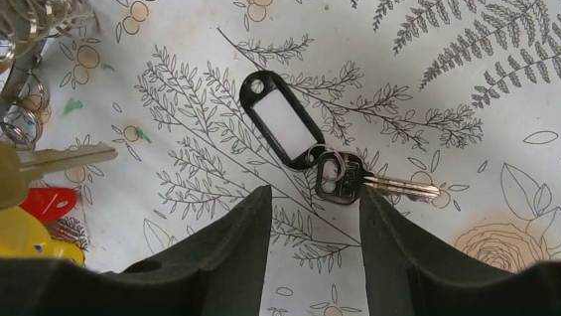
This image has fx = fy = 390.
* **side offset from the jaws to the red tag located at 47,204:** 5.5 inches to the left.
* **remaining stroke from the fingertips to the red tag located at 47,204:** 0.9 inches.
